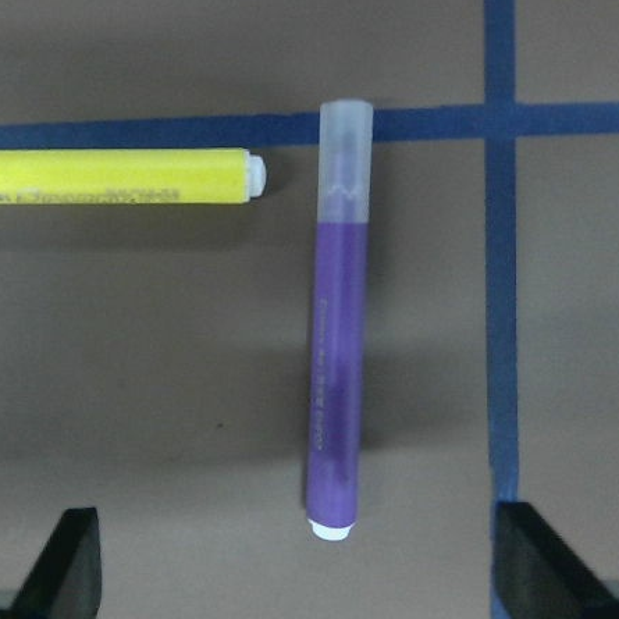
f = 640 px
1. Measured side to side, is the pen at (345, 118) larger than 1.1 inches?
nope
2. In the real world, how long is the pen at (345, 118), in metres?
Probably 0.134 metres.
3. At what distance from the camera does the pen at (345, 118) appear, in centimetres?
About 18.2 centimetres from the camera.
